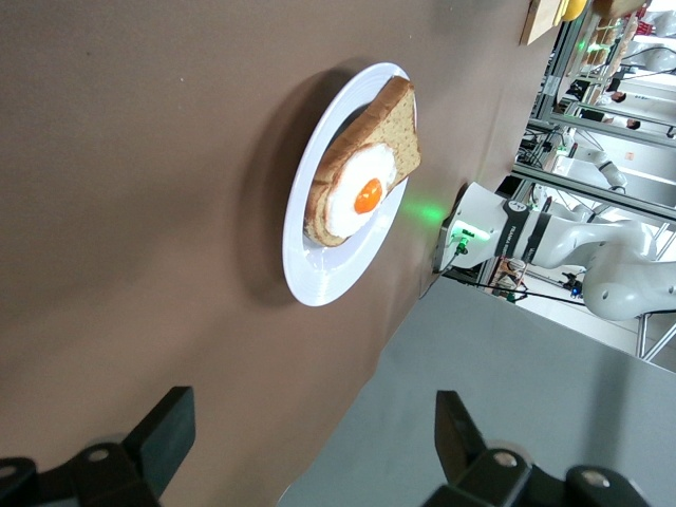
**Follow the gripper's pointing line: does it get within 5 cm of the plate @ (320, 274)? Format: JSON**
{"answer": true}

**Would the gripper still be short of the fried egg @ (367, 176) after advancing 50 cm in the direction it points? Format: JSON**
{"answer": false}

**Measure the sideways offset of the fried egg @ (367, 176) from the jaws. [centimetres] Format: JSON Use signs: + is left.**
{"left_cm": -3.2}

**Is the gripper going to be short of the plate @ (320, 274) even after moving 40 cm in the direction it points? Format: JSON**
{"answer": false}

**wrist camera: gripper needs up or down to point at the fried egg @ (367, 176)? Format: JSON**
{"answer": "up"}

